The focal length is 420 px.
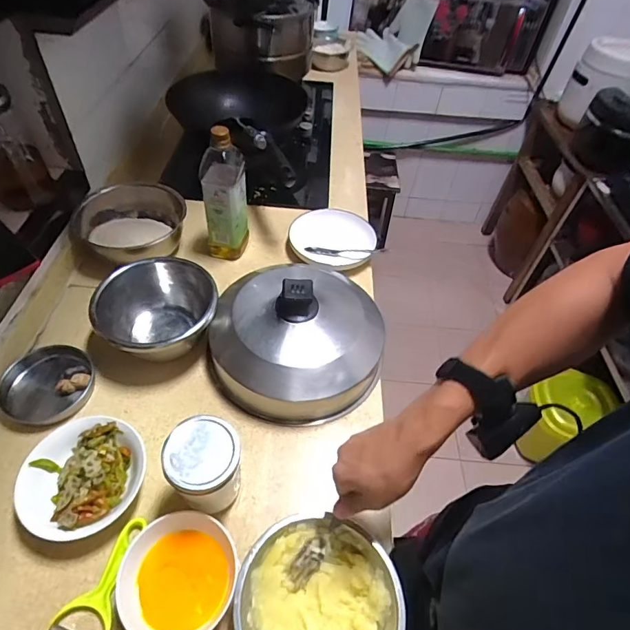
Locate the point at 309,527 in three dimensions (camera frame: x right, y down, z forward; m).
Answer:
(-0.007, 0.253, 0.503)

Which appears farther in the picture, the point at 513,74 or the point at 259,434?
the point at 513,74

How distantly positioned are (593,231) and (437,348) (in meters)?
0.656

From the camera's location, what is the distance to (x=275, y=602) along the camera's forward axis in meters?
0.465

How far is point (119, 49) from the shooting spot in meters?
1.015

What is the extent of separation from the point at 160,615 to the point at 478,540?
0.339m

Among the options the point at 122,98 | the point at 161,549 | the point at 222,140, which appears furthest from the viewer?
the point at 122,98

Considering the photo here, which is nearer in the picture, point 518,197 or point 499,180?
point 518,197

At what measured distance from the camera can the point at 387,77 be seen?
6.205ft

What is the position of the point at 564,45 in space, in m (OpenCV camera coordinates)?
(0.911, -0.990, 1.570)

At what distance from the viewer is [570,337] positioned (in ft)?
1.226

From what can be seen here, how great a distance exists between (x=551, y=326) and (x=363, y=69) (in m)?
1.830

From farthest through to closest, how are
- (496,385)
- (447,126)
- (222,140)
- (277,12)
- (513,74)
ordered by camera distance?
(447,126) → (513,74) → (277,12) → (222,140) → (496,385)

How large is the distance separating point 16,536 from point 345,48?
1.772m

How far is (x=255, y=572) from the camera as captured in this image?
0.471 metres

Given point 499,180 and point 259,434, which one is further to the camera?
point 499,180

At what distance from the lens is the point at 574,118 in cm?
172.2

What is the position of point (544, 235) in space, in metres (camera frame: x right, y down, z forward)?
(0.875, -0.303, 1.639)

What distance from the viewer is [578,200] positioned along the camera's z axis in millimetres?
1460

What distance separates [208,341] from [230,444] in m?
0.239

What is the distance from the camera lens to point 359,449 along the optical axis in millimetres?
434

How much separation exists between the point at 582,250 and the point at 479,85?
99.1 cm

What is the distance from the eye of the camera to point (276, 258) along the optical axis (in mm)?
903
